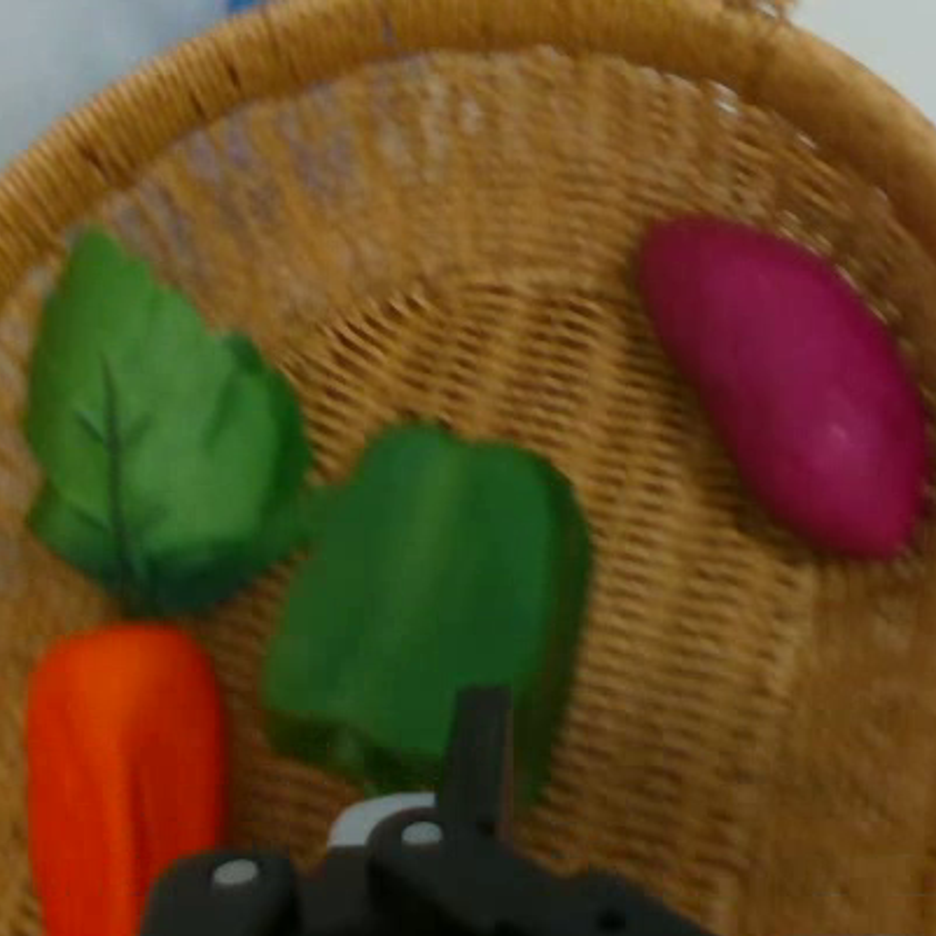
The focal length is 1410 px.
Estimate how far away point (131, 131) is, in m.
0.354
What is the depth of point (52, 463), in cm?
34.4
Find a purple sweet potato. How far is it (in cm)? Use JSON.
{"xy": [790, 383], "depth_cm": 31.9}
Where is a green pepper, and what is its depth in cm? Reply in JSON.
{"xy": [435, 594], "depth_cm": 29.0}
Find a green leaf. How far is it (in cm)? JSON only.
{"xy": [157, 432], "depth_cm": 34.5}
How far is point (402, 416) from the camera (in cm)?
38.3
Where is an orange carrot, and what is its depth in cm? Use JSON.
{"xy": [122, 820], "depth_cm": 30.4}
